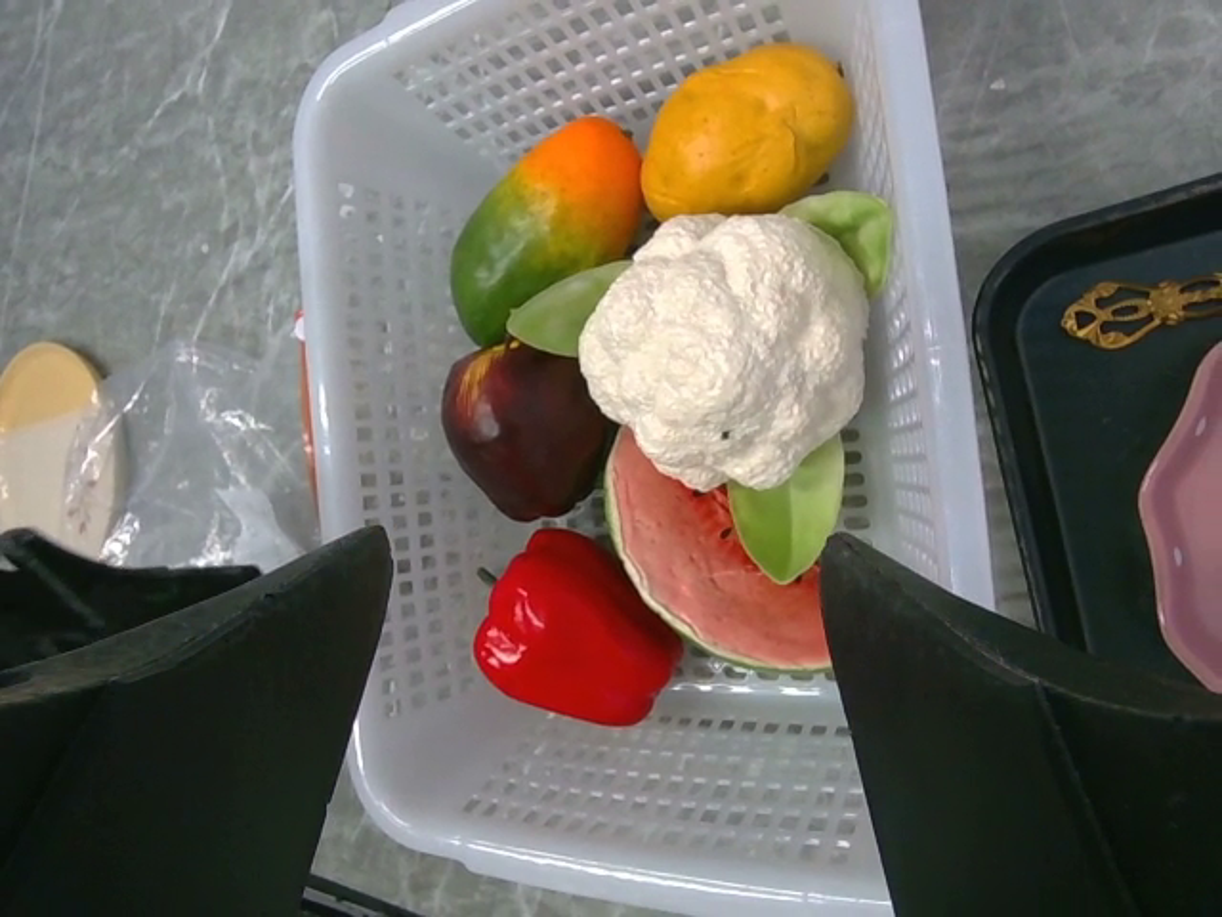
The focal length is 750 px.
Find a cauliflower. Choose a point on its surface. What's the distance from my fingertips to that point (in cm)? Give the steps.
Where the fingertips would meet: pixel (598, 548), depth ≈ 14.9 cm
Cauliflower: pixel (718, 348), depth ≈ 26.1 cm
Forward = object depth - fingertip depth = 26.1 - 14.9 = 11.2 cm
Right of the fingertips ≈ 3.8 cm
Down from the fingertips ≈ -5.5 cm
Straight-line distance = √(forward² + right² + down²) = √(11.2² + 3.8² + (-5.5)²) = 13.0 cm
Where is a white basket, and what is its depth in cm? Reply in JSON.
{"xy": [722, 807], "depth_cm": 28.7}
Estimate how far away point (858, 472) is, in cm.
32.2
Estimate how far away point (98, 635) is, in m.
0.324
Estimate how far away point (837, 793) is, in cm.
27.7
